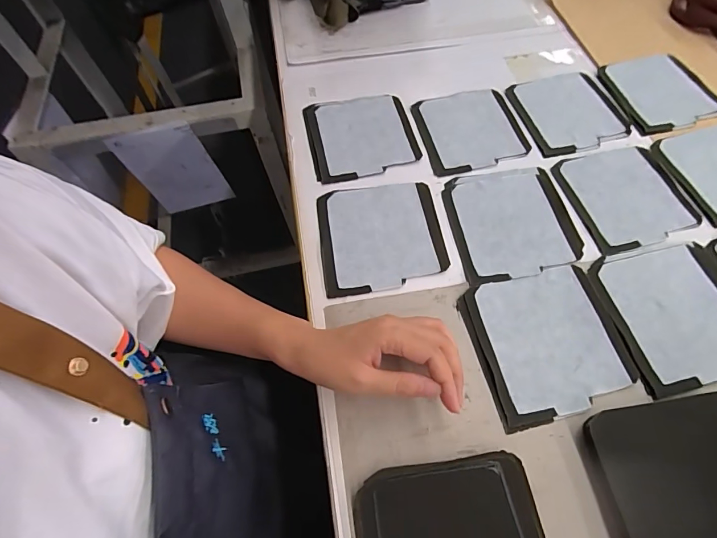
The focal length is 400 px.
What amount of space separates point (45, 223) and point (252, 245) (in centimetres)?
94.8

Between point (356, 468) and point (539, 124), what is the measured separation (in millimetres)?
454

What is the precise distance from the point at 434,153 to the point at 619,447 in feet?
1.18

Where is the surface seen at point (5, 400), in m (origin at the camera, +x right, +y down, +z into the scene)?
(-0.169, 0.064, 0.210)

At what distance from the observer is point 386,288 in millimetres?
409

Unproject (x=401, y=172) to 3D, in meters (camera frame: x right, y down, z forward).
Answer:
(0.054, -0.117, 0.486)

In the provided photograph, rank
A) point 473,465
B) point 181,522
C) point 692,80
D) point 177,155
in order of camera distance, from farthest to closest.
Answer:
point 177,155
point 692,80
point 473,465
point 181,522

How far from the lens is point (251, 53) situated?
79.9 centimetres

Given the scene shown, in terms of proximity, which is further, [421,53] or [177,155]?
[177,155]

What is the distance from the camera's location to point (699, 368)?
34.2cm

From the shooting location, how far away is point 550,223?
0.44 meters

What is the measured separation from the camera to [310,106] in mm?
541

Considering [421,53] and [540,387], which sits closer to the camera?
[540,387]

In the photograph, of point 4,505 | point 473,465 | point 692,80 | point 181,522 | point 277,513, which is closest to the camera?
point 4,505

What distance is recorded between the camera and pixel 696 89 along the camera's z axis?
51.3 centimetres

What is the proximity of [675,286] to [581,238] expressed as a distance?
0.325 ft

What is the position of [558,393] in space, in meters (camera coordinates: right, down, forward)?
(0.178, 0.110, 0.345)

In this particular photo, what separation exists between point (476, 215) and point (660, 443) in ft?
0.87

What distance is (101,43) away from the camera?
3.120ft

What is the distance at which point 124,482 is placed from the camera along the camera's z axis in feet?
0.84

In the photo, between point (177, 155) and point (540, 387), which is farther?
point (177, 155)

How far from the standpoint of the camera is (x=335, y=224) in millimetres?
457

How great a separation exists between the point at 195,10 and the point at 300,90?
103.2 centimetres
